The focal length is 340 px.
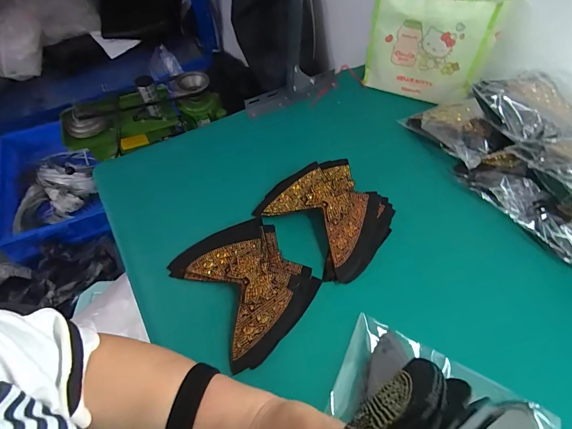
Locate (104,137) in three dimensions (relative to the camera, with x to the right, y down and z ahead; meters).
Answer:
(-0.593, -0.251, 1.110)

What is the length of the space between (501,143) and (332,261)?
0.40 meters

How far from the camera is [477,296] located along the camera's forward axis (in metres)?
0.71

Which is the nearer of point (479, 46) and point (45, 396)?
point (45, 396)

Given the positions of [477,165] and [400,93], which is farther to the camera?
[400,93]

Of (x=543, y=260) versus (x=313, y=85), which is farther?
(x=313, y=85)

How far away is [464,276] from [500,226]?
12.7 cm

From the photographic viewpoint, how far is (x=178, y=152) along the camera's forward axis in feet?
2.68

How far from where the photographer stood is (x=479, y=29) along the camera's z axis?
679mm

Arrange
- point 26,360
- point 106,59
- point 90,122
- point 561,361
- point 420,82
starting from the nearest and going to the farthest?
point 26,360 → point 561,361 → point 420,82 → point 90,122 → point 106,59

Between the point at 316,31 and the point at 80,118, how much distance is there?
89.8cm

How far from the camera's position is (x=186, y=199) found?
0.86 m

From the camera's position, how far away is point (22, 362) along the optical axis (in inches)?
8.32

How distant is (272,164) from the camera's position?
894 mm

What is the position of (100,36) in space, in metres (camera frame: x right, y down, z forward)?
(-0.961, -0.923, 1.766)

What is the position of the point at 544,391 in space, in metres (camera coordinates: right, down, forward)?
(0.449, 0.308, 0.593)

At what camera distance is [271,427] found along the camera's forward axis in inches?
10.06

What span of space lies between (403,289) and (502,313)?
0.20 metres

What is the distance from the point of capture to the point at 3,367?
19.6 centimetres

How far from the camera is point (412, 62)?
761 mm

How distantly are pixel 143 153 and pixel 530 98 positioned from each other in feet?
2.58

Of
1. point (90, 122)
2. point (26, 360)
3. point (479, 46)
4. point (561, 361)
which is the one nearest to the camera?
point (26, 360)

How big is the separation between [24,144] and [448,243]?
1.78m
